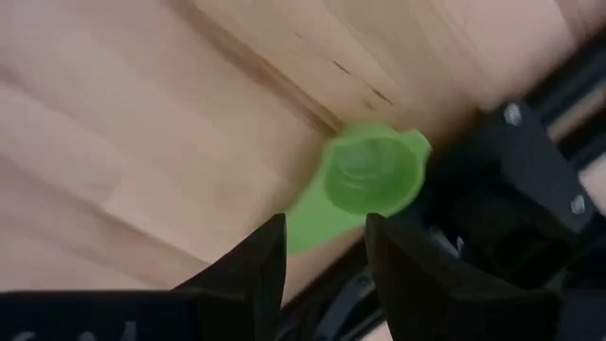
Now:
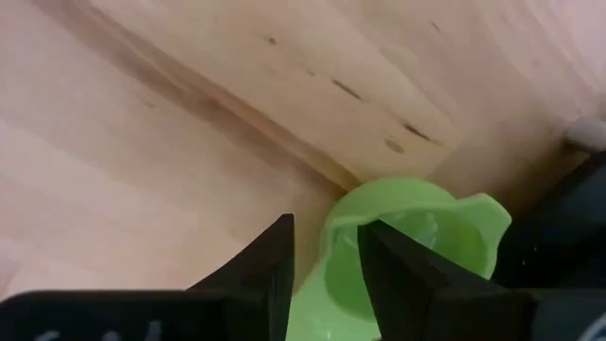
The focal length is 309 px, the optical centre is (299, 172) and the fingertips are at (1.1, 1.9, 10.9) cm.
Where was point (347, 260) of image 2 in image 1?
[335, 175]
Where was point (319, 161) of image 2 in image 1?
[321, 112]
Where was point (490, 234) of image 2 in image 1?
[418, 153]
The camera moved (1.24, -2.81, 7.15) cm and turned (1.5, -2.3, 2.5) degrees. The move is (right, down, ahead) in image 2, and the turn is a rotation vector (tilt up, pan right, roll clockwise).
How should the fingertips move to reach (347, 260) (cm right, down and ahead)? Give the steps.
Match in image 1: (335, 175)
Lens distortion: small
With the camera's turn undone = (335, 175) rotated by (-1.5, 2.3, -2.5) degrees = (348, 181)
Disparity in y = 181 − 260 = -79 px
Pixels from centre = 181 − 172 = 9 px
Depth = (focal length × move down − pixels from centre × move ahead) ÷ disparity = (309 × (-2.81) − 9 × 7.15) ÷ (-79) = (-868.29 − 64.35) ÷ (-79) = -932.64 ÷ (-79) = 11.8 cm
Right of the camera = (x − centre x) × depth ÷ focal length = (347 − 299) × 11.8 ÷ 309 = 1.8 cm
Down from the camera = (y − centre y) × depth ÷ focal length = (260 − 172) × 11.8 ÷ 309 = 3.4 cm
Offset = (right, down, depth) − fingertips = (1.8, 3.4, 11.8) − (1.1, 1.9, 10.9) = (0.7, 1.5, 0.9) cm
Between the fingers? maybe
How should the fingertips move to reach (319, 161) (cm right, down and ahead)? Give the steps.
Match in image 1: (321, 112)
Lens distortion: small
With the camera's turn undone = (321, 112) rotated by (-1.5, 2.3, -2.5) degrees = (331, 119)
Disparity in y = 119 − 161 = -42 px
Pixels from centre = 119 − 172 = -53 px
Depth = (focal length × move down − pixels from centre × move ahead) ÷ disparity = (309 × (-2.81) − (-53) × 7.15) ÷ (-42) = (-868.29 − (-378.95)) ÷ (-42) = -489.34 ÷ (-42) = 11.7 cm
Right of the camera = (x − centre x) × depth ÷ focal length = (319 − 299) × 11.7 ÷ 309 = 0.8 cm
Down from the camera = (y − centre y) × depth ÷ focal length = (161 − 172) × 11.7 ÷ 309 = -0.4 cm
Offset = (right, down, depth) − fingertips = (0.8, -0.4, 11.7) − (1.1, 1.9, 10.9) = (-0.3, -2.3, 0.8) cm
Between the fingers? no
